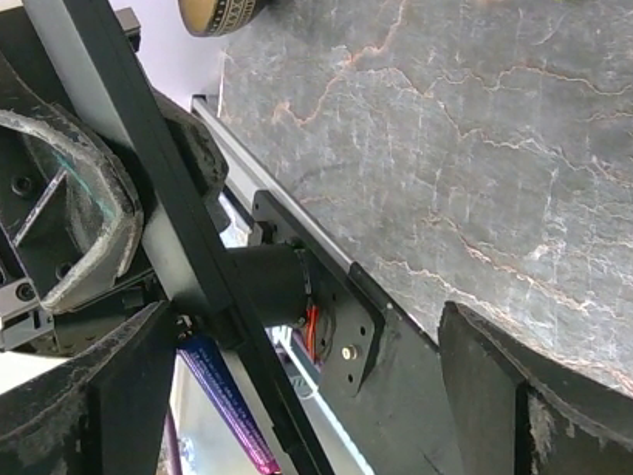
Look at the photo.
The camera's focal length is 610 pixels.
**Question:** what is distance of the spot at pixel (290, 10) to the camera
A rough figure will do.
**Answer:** About 47cm from the camera.

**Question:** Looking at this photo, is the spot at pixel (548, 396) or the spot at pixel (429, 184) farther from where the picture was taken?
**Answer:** It's the spot at pixel (429, 184).

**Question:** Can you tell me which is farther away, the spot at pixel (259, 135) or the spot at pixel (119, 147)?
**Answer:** It would be the spot at pixel (259, 135).

